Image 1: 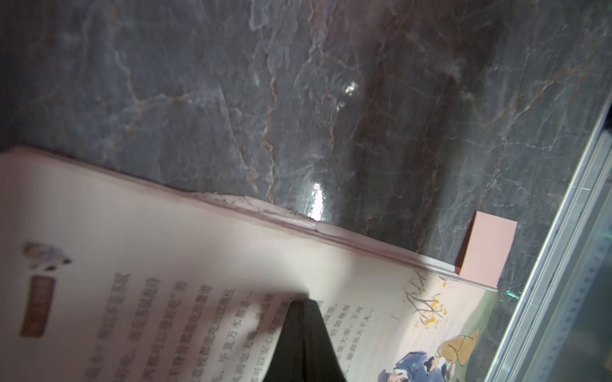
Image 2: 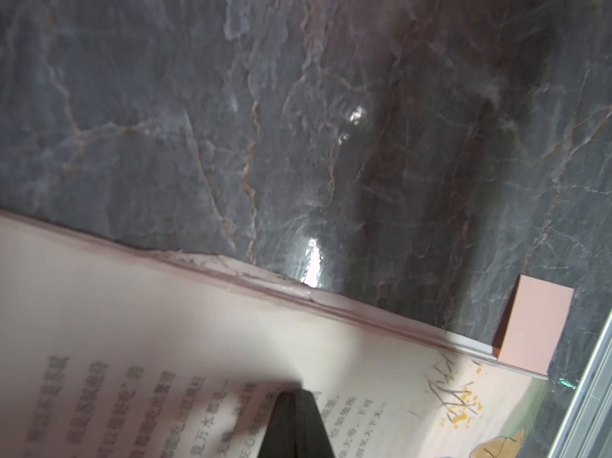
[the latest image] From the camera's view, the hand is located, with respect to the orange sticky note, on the left.
